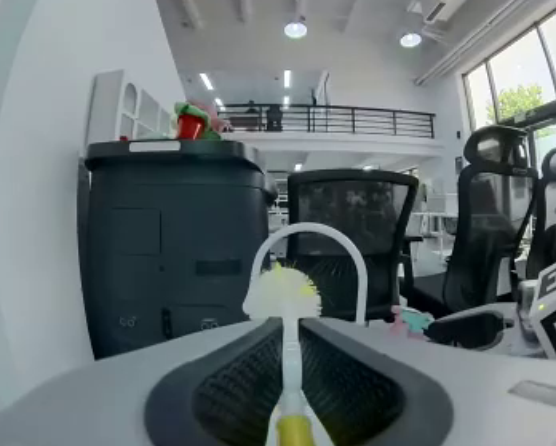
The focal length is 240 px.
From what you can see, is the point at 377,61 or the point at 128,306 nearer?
the point at 128,306

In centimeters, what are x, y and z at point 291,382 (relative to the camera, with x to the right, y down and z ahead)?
(0.6, 7.5, 10.3)

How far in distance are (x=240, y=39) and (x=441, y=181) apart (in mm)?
6178

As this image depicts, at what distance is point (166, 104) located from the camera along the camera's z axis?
2.398 metres

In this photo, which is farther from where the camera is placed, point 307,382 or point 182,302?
point 182,302

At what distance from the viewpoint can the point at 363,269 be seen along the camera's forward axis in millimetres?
398

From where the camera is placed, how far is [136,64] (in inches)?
68.88

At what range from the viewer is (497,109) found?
11.974ft

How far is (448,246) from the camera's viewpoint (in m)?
3.182

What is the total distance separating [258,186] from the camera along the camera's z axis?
2.175 ft

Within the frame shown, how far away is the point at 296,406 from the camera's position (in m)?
0.100

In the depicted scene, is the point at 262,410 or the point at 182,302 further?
the point at 182,302

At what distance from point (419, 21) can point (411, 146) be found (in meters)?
3.036

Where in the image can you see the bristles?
[285, 293]

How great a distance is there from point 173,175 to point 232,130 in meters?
5.606

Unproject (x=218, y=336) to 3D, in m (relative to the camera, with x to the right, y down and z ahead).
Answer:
(-0.023, 0.045, 0.090)

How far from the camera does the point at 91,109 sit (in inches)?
55.68

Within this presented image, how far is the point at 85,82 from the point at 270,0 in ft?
16.811
